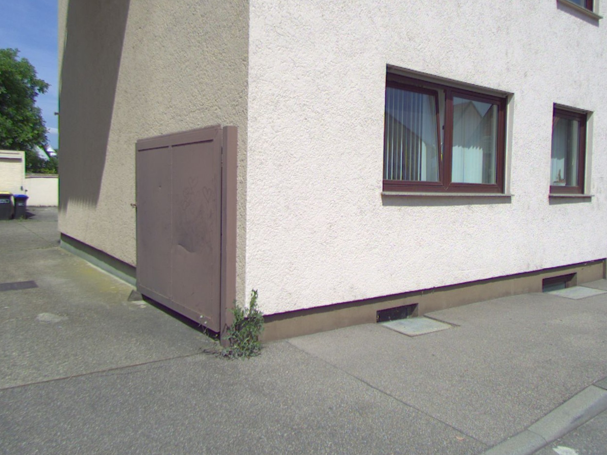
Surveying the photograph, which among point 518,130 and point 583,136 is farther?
point 583,136

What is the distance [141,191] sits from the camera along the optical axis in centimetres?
588

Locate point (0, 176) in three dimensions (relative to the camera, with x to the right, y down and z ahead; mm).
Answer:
(-11695, -1909, 18138)

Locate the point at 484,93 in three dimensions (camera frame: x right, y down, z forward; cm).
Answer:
(232, -167, 629)

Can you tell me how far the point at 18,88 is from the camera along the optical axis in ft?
112

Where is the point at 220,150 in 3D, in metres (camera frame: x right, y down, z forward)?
(-0.76, -0.68, 4.35)

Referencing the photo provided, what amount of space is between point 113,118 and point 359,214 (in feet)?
14.5

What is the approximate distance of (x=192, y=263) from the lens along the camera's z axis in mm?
4869

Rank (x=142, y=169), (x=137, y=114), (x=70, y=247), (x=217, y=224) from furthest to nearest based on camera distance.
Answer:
1. (x=70, y=247)
2. (x=137, y=114)
3. (x=142, y=169)
4. (x=217, y=224)

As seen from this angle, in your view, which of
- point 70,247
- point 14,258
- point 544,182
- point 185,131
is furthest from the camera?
point 70,247

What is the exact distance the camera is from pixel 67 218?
399 inches

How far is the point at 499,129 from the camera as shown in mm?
6634

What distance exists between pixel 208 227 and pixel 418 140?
2.83m

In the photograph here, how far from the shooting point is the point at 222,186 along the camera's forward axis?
4.36 meters

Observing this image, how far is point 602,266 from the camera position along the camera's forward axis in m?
8.62

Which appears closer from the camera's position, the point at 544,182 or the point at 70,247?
the point at 544,182

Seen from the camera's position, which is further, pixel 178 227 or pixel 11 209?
pixel 11 209

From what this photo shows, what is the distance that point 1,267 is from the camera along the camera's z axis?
8263 millimetres

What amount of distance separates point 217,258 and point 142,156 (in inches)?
84.0

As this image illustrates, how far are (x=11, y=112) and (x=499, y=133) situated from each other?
35011 mm

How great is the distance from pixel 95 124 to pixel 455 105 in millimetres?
5865

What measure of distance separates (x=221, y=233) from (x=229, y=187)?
0.45 meters

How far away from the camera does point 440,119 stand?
20.6ft
